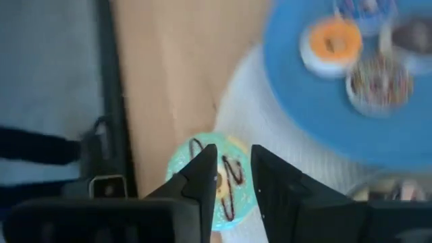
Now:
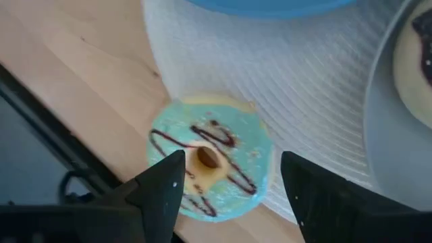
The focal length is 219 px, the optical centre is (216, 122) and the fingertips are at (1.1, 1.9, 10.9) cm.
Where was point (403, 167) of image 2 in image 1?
out of view
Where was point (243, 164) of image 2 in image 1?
[237, 198]
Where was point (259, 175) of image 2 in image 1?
[241, 212]
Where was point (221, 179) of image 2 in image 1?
[217, 199]
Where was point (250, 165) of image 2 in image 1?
[240, 202]
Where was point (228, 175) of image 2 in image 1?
[222, 199]
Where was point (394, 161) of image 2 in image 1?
out of view
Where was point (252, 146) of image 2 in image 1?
[249, 192]
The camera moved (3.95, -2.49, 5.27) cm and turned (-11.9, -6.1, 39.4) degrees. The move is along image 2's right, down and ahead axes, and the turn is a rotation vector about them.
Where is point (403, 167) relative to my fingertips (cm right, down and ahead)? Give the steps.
Same point in image 1: out of view, so can't triangulate
Depth ≈ 10.8 cm
Right of the camera ≈ 9.4 cm
Down from the camera ≈ 2.2 cm
Offset = (right, down, depth) - fingertips = (9.4, 2.2, 10.8) - (1.1, 1.9, 10.9) = (8.3, 0.3, -0.1) cm
Between the fingers? no
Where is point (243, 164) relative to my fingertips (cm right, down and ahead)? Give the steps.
Same point in image 1: (237, 198)
Lens distortion: small
With the camera's turn undone = (237, 198) rotated by (11.9, 6.1, -39.4) degrees = (286, 117)
Parallax in y = 117 - 164 = -47 px
Pixels from centre = 117 - 122 = -5 px
Depth = (focal length × move down - pixels from centre × move ahead) / parallax = (219 × (-2.49) - (-5) × 5.27) / (-47) = (-545.31 - (-26.35)) / (-47) = -518.96 / (-47) = 11.0 cm
Right of the camera = (x - centre x) × depth / focal length = (243 - 216) × 11.0 / 219 = 1.4 cm
Down from the camera = (y - centre y) × depth / focal length = (164 - 122) × 11.0 / 219 = 2.1 cm
Offset = (right, down, depth) - fingertips = (1.4, 2.1, 11.0) - (1.1, 1.9, 10.9) = (0.3, 0.2, 0.1) cm
Between the fingers? yes
